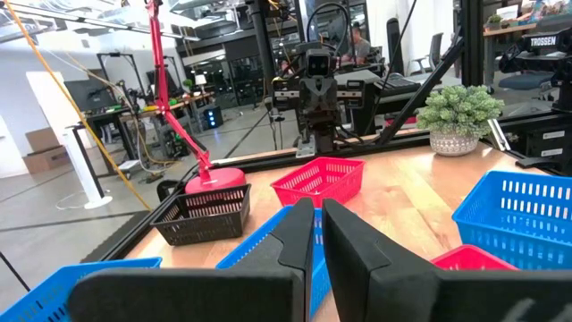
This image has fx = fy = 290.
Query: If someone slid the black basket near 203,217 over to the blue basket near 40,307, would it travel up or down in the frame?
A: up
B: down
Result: B
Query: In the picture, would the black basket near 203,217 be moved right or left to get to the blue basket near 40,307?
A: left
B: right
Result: A
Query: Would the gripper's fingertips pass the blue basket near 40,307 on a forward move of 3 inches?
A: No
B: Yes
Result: A
